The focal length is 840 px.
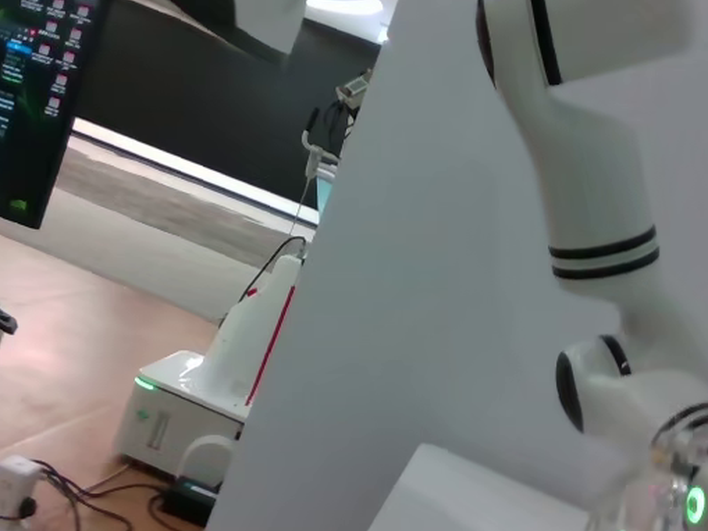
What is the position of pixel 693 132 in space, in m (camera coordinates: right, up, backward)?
(0.277, 0.108, -0.693)

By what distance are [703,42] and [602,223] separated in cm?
32.9

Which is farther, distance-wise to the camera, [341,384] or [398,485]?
[341,384]

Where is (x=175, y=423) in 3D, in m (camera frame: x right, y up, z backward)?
(-0.378, -0.336, -1.792)

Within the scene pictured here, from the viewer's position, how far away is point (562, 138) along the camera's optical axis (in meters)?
0.433

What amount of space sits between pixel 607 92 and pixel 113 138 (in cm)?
412.3

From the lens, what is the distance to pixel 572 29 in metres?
0.399

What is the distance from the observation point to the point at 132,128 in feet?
14.706

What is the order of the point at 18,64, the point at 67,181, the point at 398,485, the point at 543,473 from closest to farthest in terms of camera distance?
the point at 398,485
the point at 543,473
the point at 18,64
the point at 67,181

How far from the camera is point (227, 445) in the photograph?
1752mm

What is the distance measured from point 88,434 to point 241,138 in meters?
2.711

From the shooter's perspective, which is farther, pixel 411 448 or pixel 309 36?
pixel 309 36

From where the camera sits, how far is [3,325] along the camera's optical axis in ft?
3.638

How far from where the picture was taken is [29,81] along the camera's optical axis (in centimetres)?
104.3

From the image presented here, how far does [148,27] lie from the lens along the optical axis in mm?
4401

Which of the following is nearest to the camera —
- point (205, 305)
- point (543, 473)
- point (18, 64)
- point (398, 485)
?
point (398, 485)

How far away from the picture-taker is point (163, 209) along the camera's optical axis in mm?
3926

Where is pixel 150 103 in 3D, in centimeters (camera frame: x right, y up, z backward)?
(-105.4, 84.1, -444.2)

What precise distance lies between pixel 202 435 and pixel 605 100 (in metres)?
1.299

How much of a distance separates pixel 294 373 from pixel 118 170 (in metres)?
3.656

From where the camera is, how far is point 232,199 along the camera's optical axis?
445.1 cm

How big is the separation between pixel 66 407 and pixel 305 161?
2.585 metres

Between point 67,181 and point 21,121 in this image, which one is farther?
point 67,181
